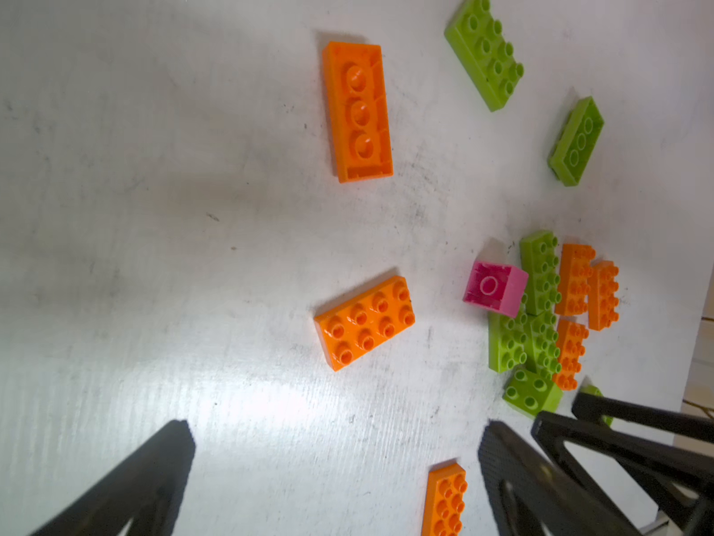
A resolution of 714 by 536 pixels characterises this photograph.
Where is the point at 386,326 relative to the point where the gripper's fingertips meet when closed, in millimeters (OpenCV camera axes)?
(24, -17, 90)

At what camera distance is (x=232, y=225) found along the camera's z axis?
146mm

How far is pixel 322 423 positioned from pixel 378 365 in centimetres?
4.9

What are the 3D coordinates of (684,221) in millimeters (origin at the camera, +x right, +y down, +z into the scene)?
(437, -59, 432)

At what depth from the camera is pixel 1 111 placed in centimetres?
10.1

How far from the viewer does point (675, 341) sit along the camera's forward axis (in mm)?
467

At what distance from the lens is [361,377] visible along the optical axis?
7.73 inches

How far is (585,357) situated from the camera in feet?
1.122

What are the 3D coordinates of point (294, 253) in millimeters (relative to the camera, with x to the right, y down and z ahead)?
(-35, -8, 164)

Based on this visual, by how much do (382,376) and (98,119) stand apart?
198mm

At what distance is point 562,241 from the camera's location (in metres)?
0.294

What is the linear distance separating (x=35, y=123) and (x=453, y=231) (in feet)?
0.746

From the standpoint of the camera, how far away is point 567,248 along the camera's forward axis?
11.47 inches

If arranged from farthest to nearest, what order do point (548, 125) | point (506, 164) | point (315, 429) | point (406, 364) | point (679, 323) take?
1. point (679, 323)
2. point (548, 125)
3. point (506, 164)
4. point (406, 364)
5. point (315, 429)

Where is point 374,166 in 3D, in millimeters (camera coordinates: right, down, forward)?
(10, -54, 172)

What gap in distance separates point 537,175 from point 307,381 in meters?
0.242

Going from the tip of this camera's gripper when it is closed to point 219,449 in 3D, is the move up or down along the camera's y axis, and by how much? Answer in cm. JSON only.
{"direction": "down", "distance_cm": 4.0}

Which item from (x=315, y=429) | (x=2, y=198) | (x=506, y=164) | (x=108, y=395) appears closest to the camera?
(x=2, y=198)

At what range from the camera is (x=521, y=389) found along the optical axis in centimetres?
26.9

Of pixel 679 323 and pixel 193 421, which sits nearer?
pixel 193 421

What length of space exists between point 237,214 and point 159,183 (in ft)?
0.117

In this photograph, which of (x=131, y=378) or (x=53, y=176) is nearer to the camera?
(x=53, y=176)

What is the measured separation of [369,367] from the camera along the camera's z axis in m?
0.199

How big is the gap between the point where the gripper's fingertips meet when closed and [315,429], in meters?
0.100

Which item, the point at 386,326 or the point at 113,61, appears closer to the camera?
the point at 113,61

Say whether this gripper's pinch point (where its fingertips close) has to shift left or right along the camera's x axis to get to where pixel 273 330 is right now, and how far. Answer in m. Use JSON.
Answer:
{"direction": "left", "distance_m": 0.040}

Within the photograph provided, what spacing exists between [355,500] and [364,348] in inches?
4.23
